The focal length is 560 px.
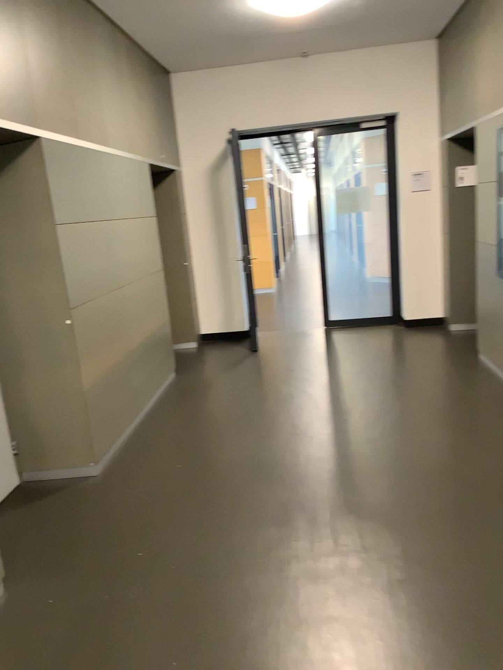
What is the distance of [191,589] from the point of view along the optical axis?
2.39 meters

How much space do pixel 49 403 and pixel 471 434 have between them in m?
2.70

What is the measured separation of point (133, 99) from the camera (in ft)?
16.3

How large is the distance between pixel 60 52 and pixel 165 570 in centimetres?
310

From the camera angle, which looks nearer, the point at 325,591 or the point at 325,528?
the point at 325,591

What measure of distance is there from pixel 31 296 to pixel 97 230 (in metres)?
0.83

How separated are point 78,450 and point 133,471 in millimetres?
378

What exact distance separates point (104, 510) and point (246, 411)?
157 centimetres

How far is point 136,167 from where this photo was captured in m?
4.86

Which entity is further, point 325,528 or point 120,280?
point 120,280

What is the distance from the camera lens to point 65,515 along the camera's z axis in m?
3.10

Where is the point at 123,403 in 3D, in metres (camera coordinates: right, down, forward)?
(-0.96, 0.57, 4.22)

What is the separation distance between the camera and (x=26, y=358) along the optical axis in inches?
135

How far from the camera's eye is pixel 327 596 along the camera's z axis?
2268mm

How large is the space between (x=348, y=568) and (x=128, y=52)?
4605 millimetres

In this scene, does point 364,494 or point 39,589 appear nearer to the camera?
point 39,589

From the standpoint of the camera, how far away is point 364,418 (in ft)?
13.3

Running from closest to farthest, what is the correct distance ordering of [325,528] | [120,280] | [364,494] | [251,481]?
[325,528] < [364,494] < [251,481] < [120,280]

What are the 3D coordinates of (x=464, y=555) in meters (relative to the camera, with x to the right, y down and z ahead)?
(0.93, 0.99, 2.44)

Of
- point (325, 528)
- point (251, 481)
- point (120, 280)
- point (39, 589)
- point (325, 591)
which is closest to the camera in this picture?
point (325, 591)

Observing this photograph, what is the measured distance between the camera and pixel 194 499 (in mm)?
3131

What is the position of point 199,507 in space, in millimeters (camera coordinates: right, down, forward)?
(-279, 982, 3041)

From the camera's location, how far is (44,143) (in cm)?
319
